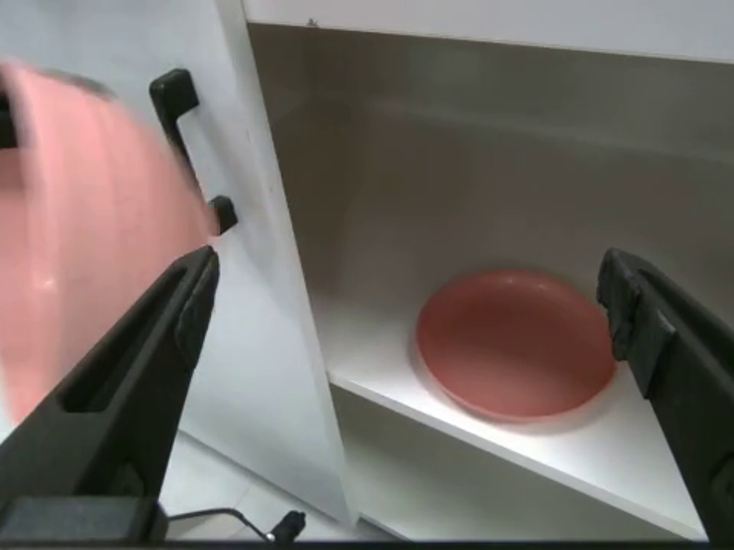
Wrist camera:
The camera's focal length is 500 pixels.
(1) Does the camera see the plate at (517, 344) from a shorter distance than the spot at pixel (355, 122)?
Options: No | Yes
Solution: Yes
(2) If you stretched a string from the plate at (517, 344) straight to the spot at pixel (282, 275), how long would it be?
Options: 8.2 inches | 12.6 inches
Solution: 8.2 inches
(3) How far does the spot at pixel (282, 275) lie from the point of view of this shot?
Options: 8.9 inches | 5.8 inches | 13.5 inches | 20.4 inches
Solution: 13.5 inches
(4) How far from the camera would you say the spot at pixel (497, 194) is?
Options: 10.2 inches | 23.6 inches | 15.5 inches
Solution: 23.6 inches
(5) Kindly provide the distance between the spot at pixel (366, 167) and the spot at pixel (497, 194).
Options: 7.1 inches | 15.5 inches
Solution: 7.1 inches
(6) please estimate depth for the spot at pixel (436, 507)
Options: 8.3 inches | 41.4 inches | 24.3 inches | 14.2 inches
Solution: 24.3 inches
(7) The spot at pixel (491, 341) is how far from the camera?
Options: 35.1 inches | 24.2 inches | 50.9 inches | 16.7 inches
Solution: 16.7 inches
